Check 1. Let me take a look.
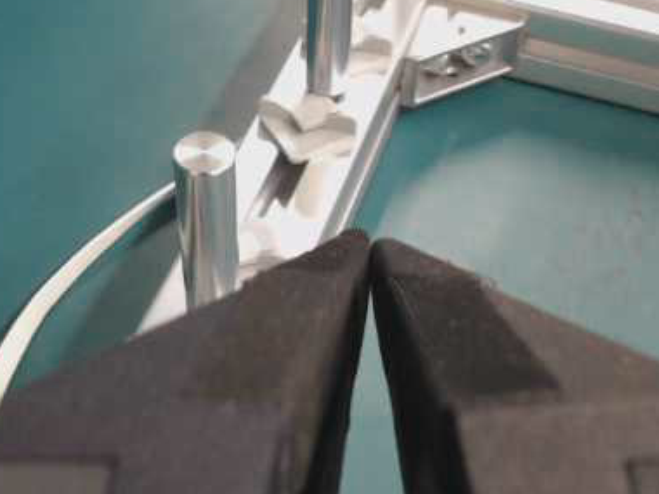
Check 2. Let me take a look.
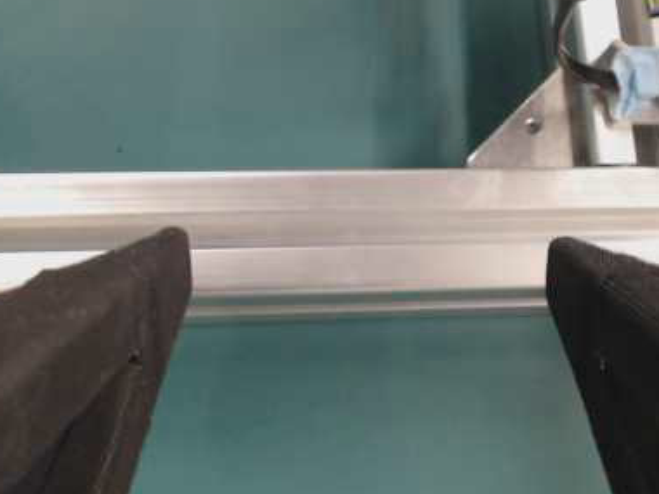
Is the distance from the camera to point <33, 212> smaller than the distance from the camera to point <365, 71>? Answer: Yep.
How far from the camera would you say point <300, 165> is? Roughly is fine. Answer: 11 in.
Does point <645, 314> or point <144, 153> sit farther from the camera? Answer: Point <144, 153>.
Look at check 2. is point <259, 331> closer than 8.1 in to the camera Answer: Nope.
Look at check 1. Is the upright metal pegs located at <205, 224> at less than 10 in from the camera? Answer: Yep.
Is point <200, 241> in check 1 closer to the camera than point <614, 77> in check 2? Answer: Yep.
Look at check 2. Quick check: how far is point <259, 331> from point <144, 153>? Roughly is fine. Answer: 2 in.
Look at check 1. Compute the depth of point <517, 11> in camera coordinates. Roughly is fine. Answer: 13 in.
